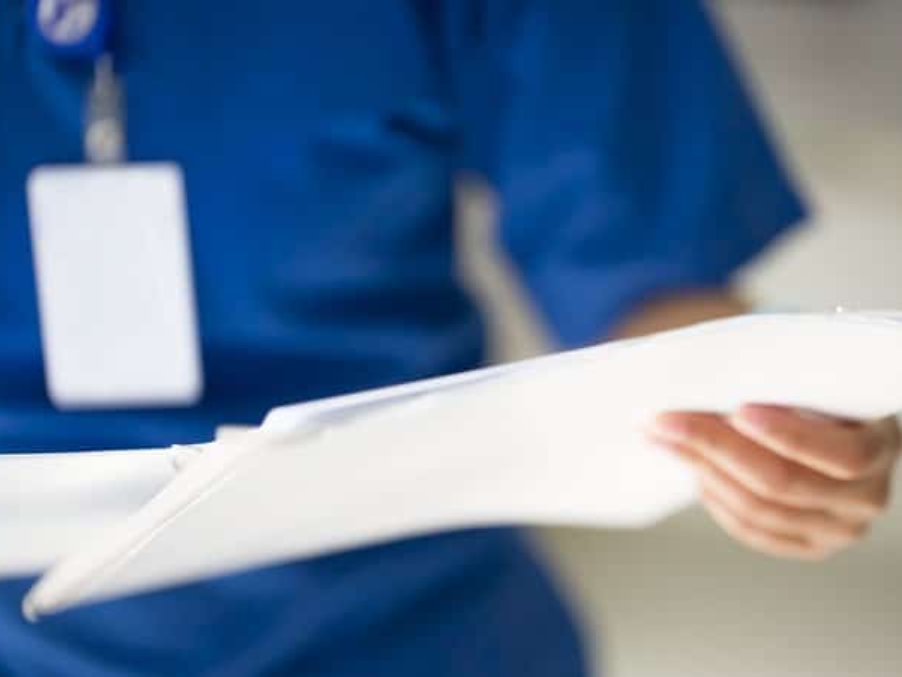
Query: Actual length of the id badge, please.
Result: Somewhere around 87 mm.
Query: Teleop here, how wide is the id badge so I can set the jaws?
Result: Close to 54 mm.
Query: How far is the white paper at (499, 443) from me, looking through this camera?
Result: About 626 mm from the camera.
